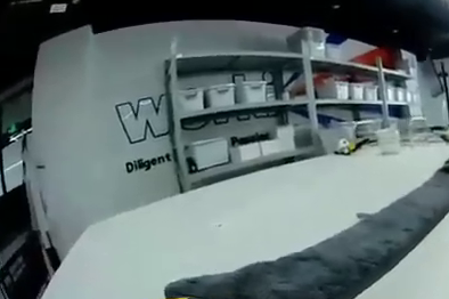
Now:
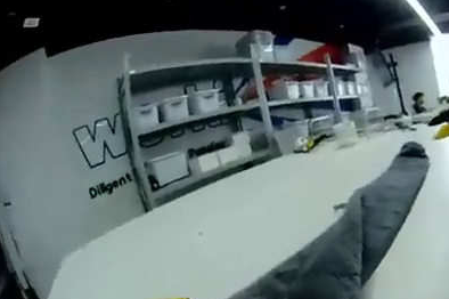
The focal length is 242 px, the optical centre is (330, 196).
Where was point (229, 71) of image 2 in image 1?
[279, 64]
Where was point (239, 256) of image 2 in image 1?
[252, 255]
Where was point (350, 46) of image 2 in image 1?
[403, 52]
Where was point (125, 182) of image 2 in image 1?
[164, 161]
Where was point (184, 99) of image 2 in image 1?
[230, 88]
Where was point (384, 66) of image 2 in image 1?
[435, 76]
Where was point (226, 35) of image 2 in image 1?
[277, 29]
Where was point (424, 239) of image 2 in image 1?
[448, 269]
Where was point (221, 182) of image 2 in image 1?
[257, 174]
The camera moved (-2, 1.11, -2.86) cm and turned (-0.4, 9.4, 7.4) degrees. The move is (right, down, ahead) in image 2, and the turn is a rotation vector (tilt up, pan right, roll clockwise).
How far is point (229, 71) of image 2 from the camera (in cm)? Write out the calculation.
Match in image 1: (279, 64)
Lens distortion: too large to triangulate
Depth ≈ 255.3 cm
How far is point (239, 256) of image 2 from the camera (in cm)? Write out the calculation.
Match in image 1: (252, 255)
Lens distortion: too large to triangulate
Depth ≈ 35.4 cm
